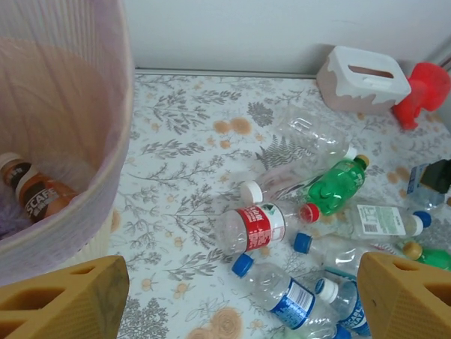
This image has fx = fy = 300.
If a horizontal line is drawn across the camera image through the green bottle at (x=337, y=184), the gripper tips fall below it.
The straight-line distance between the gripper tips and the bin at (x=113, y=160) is 9.1 centimetres.
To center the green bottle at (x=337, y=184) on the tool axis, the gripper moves 16.8 centimetres to the right and 18.5 centimetres down.
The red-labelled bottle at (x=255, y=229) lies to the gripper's right.
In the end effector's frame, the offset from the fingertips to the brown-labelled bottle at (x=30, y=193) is 24.6 centimetres to the left, 11.1 centimetres down and 22.0 centimetres forward.
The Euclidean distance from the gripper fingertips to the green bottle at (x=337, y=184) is 44.9 centimetres.
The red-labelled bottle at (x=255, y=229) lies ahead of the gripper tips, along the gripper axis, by 25.6 centimetres.
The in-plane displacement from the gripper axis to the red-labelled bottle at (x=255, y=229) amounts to 2.1 centimetres to the right and 18.9 centimetres down.
